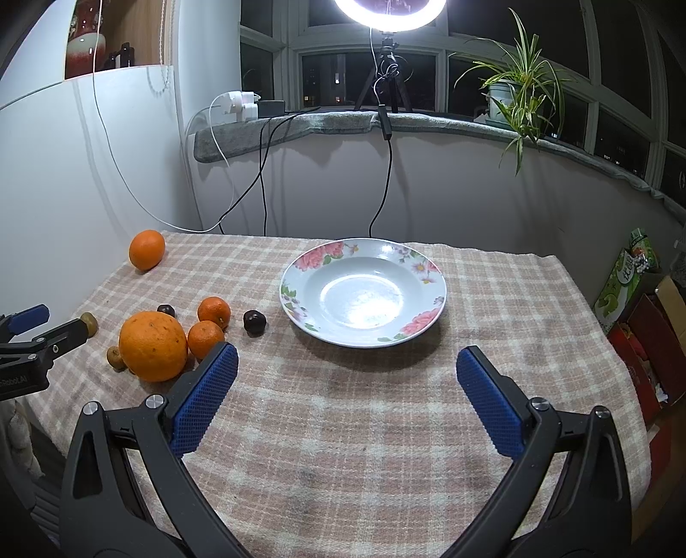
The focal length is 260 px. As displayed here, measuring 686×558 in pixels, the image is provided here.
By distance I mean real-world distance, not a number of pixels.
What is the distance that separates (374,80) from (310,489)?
0.62m

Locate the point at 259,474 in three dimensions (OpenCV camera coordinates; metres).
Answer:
(-0.062, 0.146, 0.141)

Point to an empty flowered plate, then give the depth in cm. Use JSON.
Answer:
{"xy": [362, 292], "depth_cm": 30.4}

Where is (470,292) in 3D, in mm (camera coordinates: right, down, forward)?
(156, 26, 304)

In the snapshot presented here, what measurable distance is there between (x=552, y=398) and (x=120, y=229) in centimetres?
70.2

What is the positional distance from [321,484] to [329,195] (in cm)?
50.4

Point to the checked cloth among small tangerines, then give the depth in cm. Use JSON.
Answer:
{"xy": [239, 299], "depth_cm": 30.4}

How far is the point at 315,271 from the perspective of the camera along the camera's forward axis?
0.32m

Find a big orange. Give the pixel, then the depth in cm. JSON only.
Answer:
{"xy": [153, 345], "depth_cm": 17.6}

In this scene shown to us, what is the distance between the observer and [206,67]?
1.567 feet

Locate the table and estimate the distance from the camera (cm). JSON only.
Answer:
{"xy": [492, 292], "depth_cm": 30.2}

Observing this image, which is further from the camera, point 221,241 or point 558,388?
point 221,241

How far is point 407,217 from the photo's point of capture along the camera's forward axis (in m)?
0.53

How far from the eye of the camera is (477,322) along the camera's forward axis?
262mm

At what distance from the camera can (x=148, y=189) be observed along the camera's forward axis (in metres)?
0.44

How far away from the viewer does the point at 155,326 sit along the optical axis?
19.0cm

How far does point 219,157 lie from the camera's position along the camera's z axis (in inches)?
20.19

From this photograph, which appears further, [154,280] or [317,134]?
[317,134]

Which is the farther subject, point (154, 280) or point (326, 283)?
point (154, 280)

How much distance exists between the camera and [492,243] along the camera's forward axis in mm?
523

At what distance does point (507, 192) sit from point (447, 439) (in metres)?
0.48

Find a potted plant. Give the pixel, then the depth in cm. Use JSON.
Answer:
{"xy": [514, 94], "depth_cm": 30.2}
